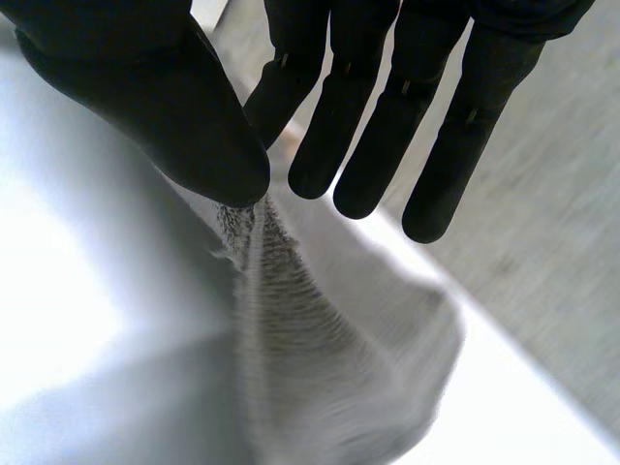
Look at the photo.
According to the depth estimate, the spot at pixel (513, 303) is 0.549 metres from the camera.
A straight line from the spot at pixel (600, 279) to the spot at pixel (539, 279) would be 0.068 metres long.
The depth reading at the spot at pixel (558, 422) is 0.485 metres.
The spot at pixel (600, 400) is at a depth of 0.498 metres.
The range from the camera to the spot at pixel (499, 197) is 0.550 metres.
